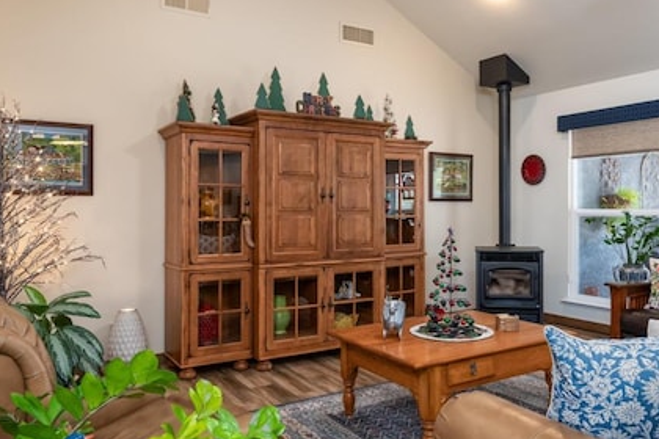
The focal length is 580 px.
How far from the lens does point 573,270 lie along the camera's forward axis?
5375mm

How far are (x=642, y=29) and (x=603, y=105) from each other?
873 mm

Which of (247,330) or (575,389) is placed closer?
(575,389)

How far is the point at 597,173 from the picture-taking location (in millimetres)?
5251

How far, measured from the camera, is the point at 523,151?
5.77 m

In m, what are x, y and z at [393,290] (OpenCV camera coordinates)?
(0.54, 0.60, 4.87)

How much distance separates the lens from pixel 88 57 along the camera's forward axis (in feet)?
13.3

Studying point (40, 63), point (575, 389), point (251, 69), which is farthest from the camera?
point (251, 69)

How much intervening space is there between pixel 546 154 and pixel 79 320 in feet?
14.2

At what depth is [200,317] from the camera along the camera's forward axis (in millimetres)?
4049

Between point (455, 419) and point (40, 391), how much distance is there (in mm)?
949

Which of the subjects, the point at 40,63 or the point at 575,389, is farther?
the point at 40,63

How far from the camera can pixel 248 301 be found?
419cm

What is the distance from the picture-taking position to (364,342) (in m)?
2.92

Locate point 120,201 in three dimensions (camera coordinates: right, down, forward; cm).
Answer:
(-147, -13, 416)

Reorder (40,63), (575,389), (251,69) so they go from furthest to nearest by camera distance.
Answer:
(251,69) → (40,63) → (575,389)

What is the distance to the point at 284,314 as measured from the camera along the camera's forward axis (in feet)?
14.0

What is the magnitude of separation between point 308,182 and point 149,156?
116cm

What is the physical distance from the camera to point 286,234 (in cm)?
421

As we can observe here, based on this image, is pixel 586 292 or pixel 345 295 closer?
pixel 345 295

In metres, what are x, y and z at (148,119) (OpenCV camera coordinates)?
(-1.31, -0.73, 4.26)

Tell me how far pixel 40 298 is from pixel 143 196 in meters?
1.41

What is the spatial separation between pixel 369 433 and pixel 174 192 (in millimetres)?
2131
